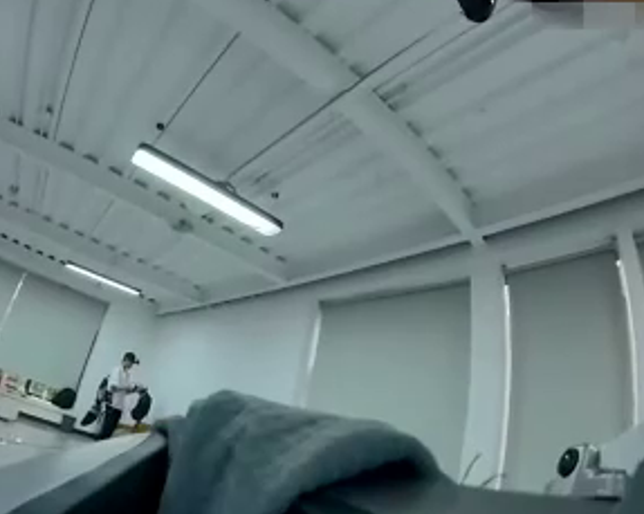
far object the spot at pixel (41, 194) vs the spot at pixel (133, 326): the spot at pixel (133, 326)
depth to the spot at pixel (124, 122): 2.02 meters
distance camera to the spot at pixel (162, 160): 1.87 meters
